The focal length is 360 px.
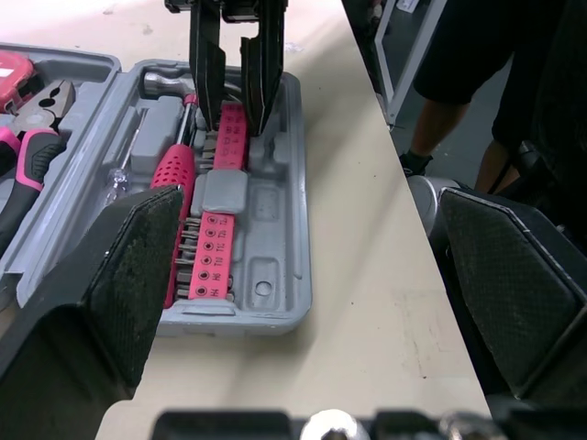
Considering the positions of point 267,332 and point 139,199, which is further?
point 267,332

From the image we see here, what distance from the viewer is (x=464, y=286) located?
0.284 feet

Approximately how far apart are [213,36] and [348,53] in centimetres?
19.9

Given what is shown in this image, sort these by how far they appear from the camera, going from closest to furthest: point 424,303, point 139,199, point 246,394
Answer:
point 139,199
point 246,394
point 424,303

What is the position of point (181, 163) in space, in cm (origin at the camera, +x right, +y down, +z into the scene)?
(-6.1, -3.1, 19.5)

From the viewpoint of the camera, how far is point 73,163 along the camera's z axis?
0.186 metres

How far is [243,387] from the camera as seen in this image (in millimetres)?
143

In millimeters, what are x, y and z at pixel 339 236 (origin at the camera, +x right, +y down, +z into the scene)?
(26, 9, 206)

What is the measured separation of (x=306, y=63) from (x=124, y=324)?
328 mm

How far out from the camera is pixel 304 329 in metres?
0.164

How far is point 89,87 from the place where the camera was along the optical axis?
0.225 metres

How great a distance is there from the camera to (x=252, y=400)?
0.457ft

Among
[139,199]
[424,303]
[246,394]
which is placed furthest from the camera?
[424,303]

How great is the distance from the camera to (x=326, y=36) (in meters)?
0.387

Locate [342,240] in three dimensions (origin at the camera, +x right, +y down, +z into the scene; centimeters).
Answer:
(2.8, 1.2, 20.4)

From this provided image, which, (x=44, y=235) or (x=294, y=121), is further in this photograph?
(x=294, y=121)

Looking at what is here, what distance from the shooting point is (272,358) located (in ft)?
0.500

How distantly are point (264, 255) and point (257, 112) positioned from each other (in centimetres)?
8.6

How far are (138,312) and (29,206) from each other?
142 mm

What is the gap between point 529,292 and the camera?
64 mm

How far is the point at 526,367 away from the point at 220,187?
0.152 metres

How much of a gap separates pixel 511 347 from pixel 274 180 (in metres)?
0.159

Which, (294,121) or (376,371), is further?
(294,121)
